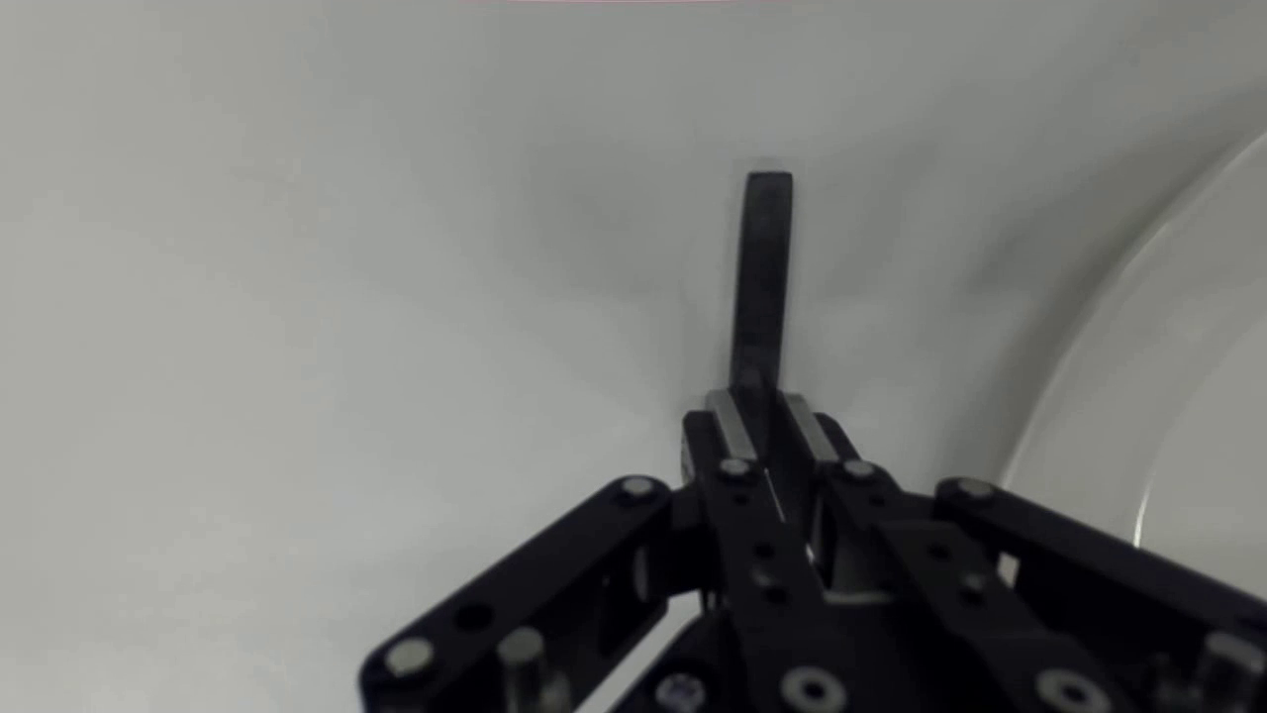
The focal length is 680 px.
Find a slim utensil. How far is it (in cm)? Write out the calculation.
Pixel: (761, 277)
Edge pixels: (753, 394), (770, 172)
Apparent size = √((770 - 753)² + (394 - 172)²) = 223 px
Physical size ≈ 5.3 cm
Distance = focal length × physical size / apparent size = 680 × 5.3 / 223 = 16.2 cm
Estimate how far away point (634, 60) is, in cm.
14.4
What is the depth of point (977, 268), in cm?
15.8
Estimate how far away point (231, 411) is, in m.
0.172
